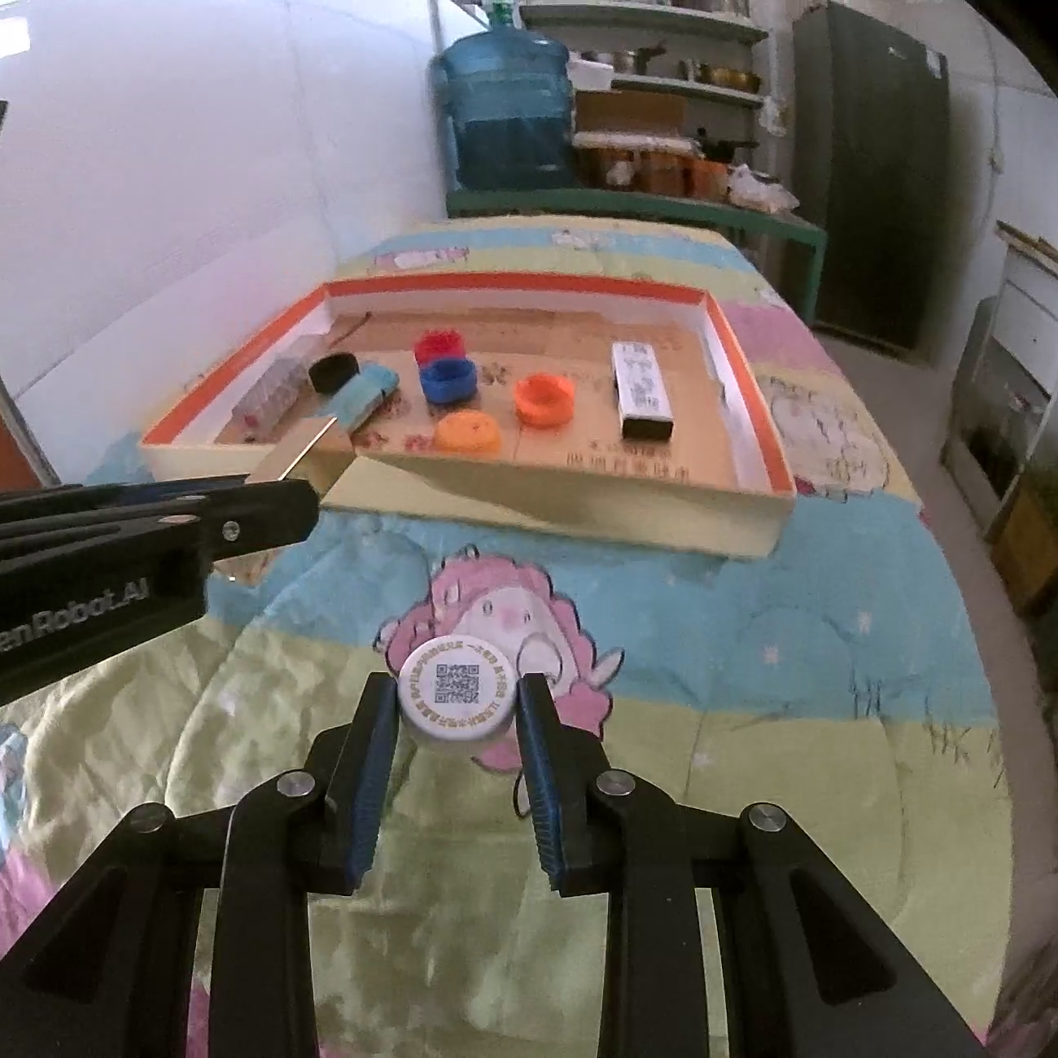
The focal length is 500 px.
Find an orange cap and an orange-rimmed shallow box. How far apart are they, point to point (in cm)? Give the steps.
Orange cap: at (544, 398), depth ≈ 23.6 cm
Orange-rimmed shallow box: at (715, 487), depth ≈ 15.3 cm
Difference across the image ≈ 7.1 cm
Depth difference = 23.6 − 15.3 = 8.3 cm
Distance = √(difference across the image² + depth difference²) = √(7.1² + 8.3²) = 10.9 cm
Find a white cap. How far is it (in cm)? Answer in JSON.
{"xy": [453, 684], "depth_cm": 11.8}
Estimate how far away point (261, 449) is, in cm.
19.4
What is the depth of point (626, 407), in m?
0.220
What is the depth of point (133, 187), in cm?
23.8
